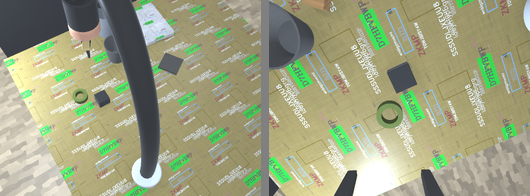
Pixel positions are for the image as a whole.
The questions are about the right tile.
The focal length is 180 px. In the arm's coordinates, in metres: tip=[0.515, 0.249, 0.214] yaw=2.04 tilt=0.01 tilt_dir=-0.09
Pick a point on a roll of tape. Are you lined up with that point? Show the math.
Roll of tape: at (389, 122)
Spot straight below the gripper: (391, 82)
Gap right in the picture ≈ -0.003 m
Gap up in the picture ≈ -0.078 m
Picture right, in the arm's axes = (cos(yaw), sin(yaw)) = (cos(2.04), sin(2.04)) = (-0.452, 0.892)
Picture up, in the arm's axes = (-sin(yaw), cos(yaw)) = (-0.892, -0.452)
Move = gap right × picture right + gap up × picture up = -0.003 × (-0.452, 0.892) + (-0.078) × (-0.892, -0.452) = (0.071, 0.033) m
New position = tip + move = (0.515, 0.249) + (0.071, 0.033) = (0.586, 0.282) m
Distance to move = √(0.071² + 0.033²) = 0.078 m
Lined up (within 0.02 m)? 0.078 ≥ 0.02, so no
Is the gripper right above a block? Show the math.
Block: at (401, 77)
Spot straight below the gripper: (391, 82)
Gap right in the picture ≈ 0.018 m
Gap up in the picture ≈ 0.016 m
Picture right, in the arm's axes = (cos(yaw), sin(yaw)) = (cos(2.04), sin(2.04)) = (-0.452, 0.892)
Picture up, in the arm's axes = (-sin(yaw), cos(yaw)) = (-0.892, -0.452)
Move = gap right × picture right + gap up × picture up = 0.018 × (-0.452, 0.892) + 0.016 × (-0.892, -0.452) = (-0.022, 0.009) m
New position = tip + move = (0.515, 0.249) + (-0.022, 0.009) = (0.493, 0.258) m
Distance to move = √((-0.022)² + 0.009²) = 0.024 m
Lined up (within 0.02 m)? 0.024 ≥ 0.02, so no
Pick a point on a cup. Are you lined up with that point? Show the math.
Cup: at (287, 38)
Spot straight below the gripper: (391, 82)
Gap right in the picture ≈ -0.180 m
Gap up in the picture ≈ 0.076 m
Picture right, in the arm's axes = (cos(yaw), sin(yaw)) = (cos(2.04), sin(2.04)) = (-0.452, 0.892)
Picture up, in the arm's axes = (-sin(yaw), cos(yaw)) = (-0.892, -0.452)
Move = gap right × picture right + gap up × picture up = -0.180 × (-0.452, 0.892) + 0.076 × (-0.892, -0.452) = (0.014, -0.195) m
New position = tip + move = (0.515, 0.249) + (0.014, -0.195) = (0.529, 0.054) m
Distance to move = √(0.014² + (-0.195)²) = 0.196 m
Lined up (within 0.02 m)? 0.196 ≥ 0.02, so no
